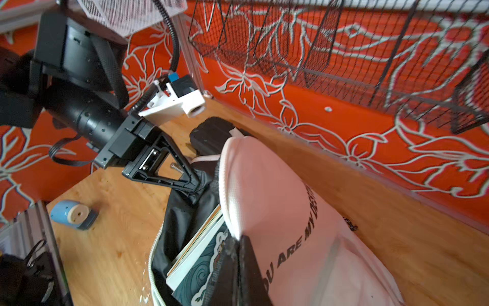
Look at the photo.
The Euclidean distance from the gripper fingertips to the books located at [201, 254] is 12.0 centimetres.
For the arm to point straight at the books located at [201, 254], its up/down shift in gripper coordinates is 9.5 centimetres down.
